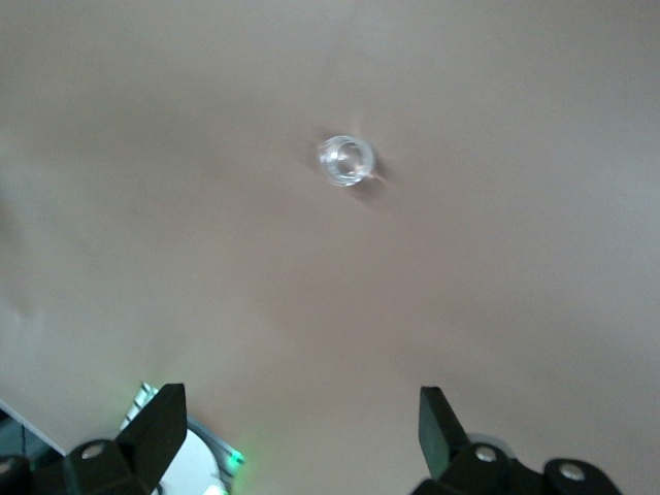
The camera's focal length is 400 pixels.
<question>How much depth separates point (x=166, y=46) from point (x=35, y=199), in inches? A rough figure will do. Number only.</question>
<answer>5</answer>
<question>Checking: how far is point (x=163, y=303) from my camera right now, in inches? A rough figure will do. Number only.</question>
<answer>22</answer>
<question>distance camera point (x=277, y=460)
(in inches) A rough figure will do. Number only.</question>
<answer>23</answer>
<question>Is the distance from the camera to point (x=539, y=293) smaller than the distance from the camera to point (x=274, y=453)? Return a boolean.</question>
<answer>True</answer>
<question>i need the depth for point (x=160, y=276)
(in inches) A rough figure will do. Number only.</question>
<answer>22</answer>
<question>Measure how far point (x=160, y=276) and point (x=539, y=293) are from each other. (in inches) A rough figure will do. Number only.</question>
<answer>19</answer>
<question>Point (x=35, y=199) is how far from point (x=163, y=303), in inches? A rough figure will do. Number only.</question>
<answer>10</answer>
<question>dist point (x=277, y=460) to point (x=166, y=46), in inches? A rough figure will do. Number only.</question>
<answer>23</answer>
